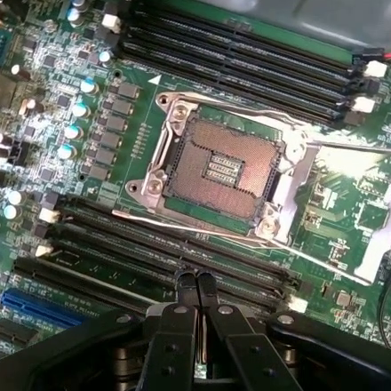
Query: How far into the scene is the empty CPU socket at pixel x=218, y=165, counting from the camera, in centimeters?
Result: ~20.8 cm
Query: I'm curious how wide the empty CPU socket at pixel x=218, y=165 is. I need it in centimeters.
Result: ~5.9 cm
